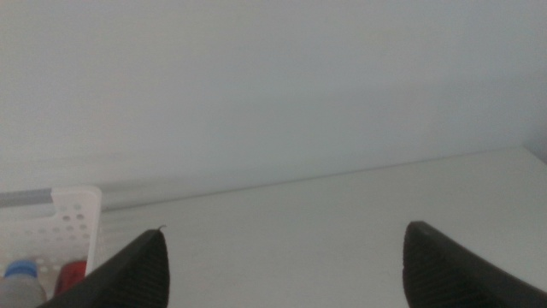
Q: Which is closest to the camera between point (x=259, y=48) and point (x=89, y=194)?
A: point (x=89, y=194)
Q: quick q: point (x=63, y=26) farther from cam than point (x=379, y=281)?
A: no
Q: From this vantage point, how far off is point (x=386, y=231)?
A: about 630 mm
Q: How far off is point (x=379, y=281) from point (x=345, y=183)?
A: about 208 mm
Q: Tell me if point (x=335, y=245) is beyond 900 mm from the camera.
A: no
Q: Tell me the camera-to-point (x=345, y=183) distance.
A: about 719 mm
